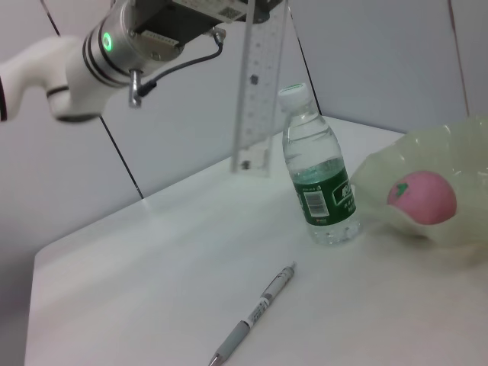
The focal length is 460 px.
At its longest, the upright bottle measures roughly 7.1 inches.
The upright bottle is roughly 2.3 inches across.
Relative to the camera, the upright bottle sits at a depth of 18.8 inches.
